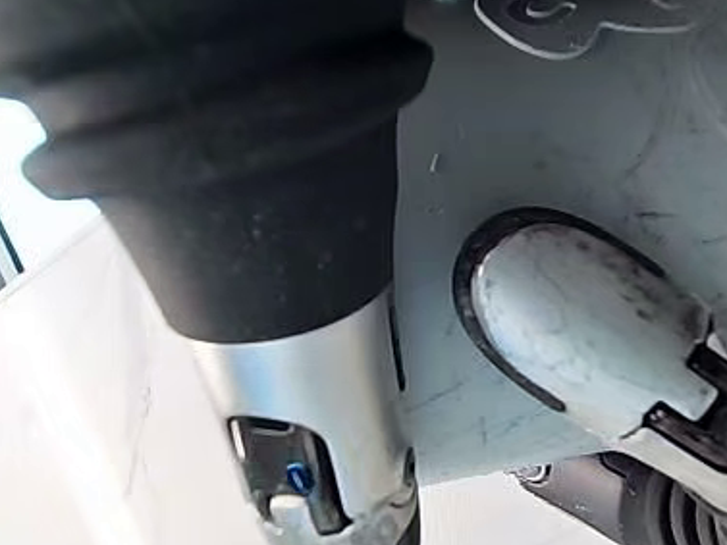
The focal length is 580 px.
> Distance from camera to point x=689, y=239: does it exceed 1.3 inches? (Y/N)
Y
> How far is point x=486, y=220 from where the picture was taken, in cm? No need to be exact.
8 centimeters
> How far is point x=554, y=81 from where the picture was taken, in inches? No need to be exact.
3 inches
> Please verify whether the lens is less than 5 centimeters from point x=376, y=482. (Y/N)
N
